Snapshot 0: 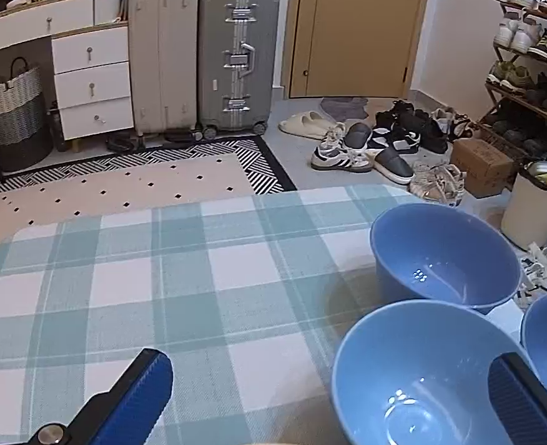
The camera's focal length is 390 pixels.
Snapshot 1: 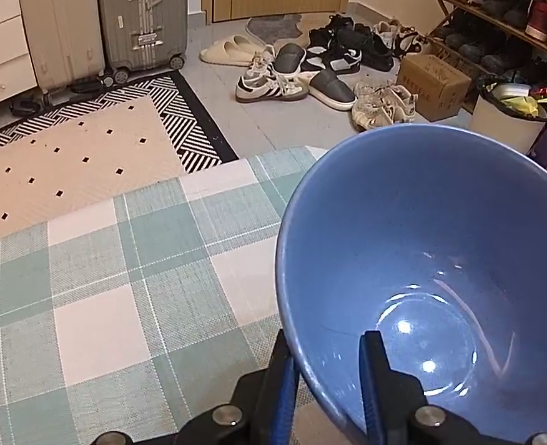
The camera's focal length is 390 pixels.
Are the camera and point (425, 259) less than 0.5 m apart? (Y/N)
Y
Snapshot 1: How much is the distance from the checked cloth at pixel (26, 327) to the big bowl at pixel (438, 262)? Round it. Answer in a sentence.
I get 0.4 m.
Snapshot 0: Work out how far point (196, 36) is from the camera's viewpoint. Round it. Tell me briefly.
Around 1.9 m.
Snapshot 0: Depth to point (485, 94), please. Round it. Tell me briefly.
Somewhere near 2.3 m.
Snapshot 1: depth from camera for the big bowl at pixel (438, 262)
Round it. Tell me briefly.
About 0.2 m from the camera.
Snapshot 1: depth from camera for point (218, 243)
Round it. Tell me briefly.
0.4 m.
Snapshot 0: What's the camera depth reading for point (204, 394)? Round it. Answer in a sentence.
I'd say 0.4 m.
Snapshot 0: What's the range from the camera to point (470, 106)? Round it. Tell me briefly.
Around 2.5 m.
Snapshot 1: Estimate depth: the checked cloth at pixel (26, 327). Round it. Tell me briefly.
Looks like 0.3 m.
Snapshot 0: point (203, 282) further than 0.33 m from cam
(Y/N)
Y
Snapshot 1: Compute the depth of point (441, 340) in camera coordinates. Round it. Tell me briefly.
0.2 m or so.
